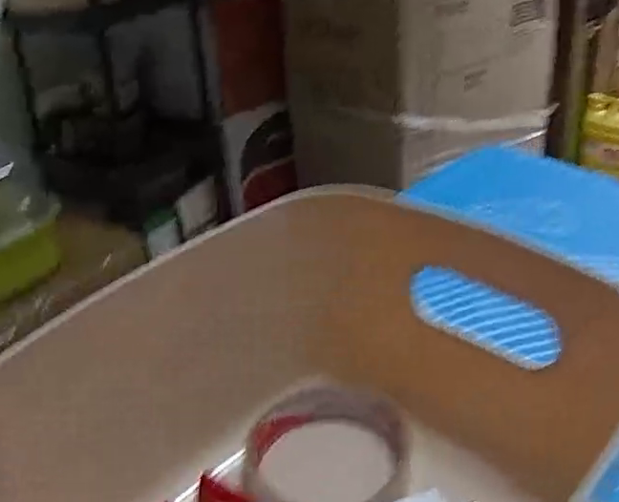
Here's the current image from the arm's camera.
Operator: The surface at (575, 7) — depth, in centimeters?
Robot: 114.7 cm
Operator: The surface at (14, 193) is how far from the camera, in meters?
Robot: 0.933 m
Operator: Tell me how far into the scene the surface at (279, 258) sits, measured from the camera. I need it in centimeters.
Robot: 35.3 cm
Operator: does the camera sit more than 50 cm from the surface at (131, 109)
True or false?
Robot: true
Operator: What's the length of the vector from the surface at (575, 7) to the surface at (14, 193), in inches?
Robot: 37.6 in
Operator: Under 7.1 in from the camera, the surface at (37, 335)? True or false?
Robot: false
